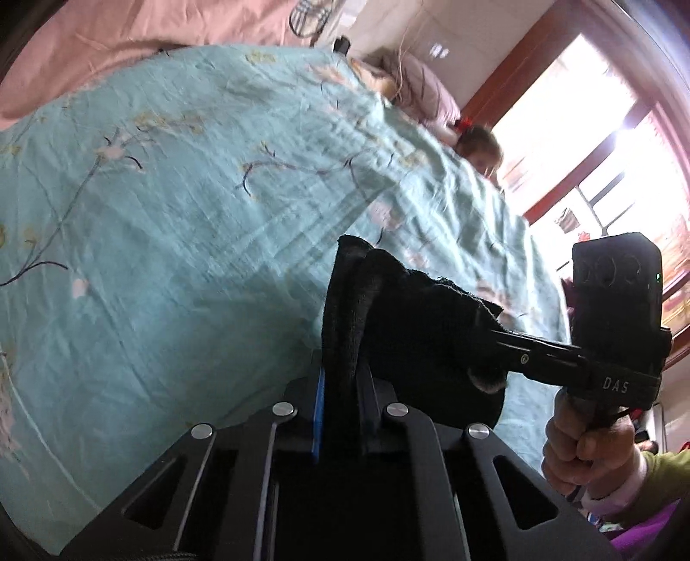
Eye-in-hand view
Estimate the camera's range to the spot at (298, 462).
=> Its depth is about 6.3 cm.
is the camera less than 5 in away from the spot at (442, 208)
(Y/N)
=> N.
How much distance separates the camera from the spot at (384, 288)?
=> 13.7 cm.
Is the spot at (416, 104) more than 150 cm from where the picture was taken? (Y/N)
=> N.
